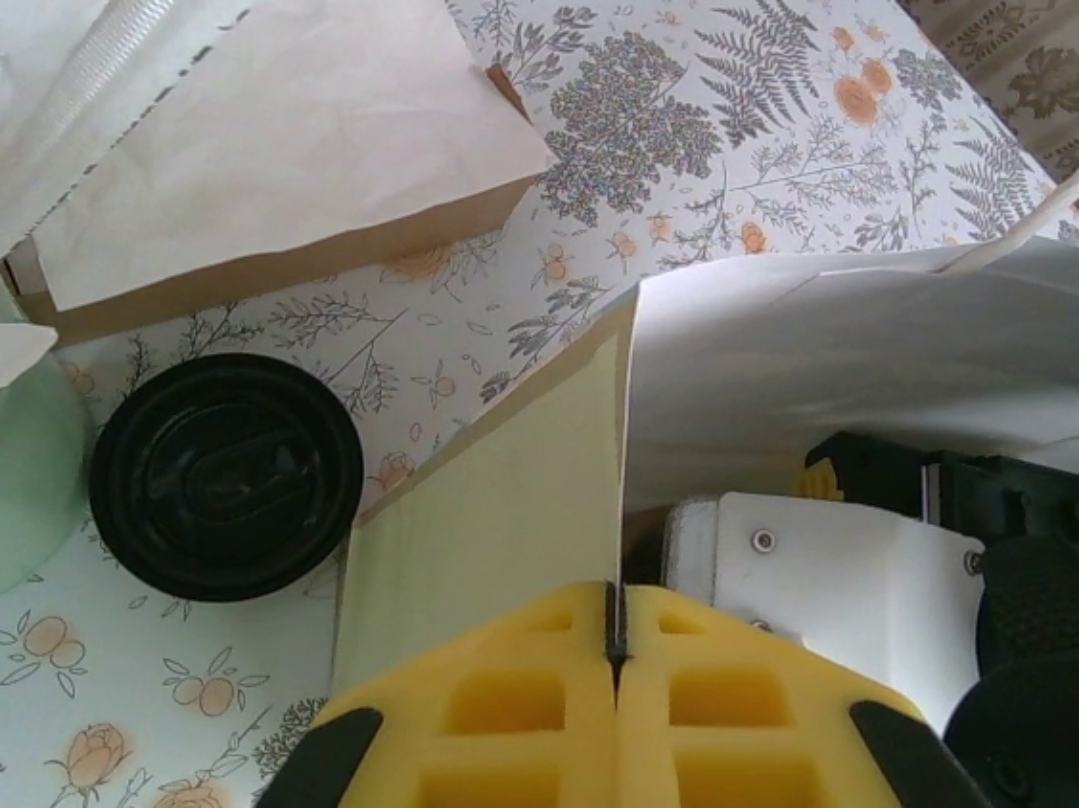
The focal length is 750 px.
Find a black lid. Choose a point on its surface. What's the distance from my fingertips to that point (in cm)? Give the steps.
Where the fingertips would meet: at (615, 622), depth: about 9.4 cm
Black lid: at (230, 462), depth: about 28.6 cm
Ahead = object depth - fingertip depth = 28.6 - 9.4 = 19.2 cm
Right of the fingertips: about -14.4 cm
Down from the fingertips: about 0.9 cm
Distance = sqrt(ahead^2 + right^2 + down^2) = sqrt(19.2^2 + (-14.4)^2 + 0.9^2) = 24.0 cm
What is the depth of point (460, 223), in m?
0.351
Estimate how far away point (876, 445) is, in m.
0.218
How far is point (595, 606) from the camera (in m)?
0.084
